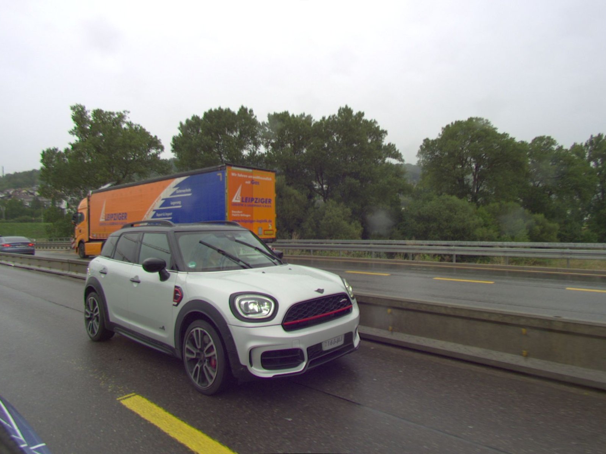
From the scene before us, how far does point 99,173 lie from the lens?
68401mm

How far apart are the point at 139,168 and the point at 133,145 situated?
425 cm

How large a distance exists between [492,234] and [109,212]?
69519mm

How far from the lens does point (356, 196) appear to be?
7548cm

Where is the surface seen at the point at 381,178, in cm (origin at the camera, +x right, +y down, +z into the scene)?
(1558, -942, 7449)

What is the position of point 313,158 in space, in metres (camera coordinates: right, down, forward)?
(1.94, -12.21, 68.88)

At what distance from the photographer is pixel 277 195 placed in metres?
14.9

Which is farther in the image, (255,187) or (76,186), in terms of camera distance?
(76,186)

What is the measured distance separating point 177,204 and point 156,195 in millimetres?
1858

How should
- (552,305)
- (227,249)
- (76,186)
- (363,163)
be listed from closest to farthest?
(227,249) → (552,305) → (76,186) → (363,163)

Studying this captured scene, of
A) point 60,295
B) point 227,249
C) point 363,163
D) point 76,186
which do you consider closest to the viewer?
point 227,249

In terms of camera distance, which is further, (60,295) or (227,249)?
(60,295)

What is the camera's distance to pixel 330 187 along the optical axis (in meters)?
74.3

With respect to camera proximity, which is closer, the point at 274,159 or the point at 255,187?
the point at 255,187

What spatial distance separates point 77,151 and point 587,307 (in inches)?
2834

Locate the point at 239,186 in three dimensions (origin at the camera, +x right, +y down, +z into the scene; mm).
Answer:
(-2266, -1390, 13468)

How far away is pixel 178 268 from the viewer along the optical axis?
5534 millimetres

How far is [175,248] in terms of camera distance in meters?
5.89

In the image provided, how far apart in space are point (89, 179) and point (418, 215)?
60.6m

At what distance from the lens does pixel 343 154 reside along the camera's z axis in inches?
2769

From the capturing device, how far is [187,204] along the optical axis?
15.7m

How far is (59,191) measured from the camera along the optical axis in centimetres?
6991

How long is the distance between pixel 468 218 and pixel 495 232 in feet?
46.1
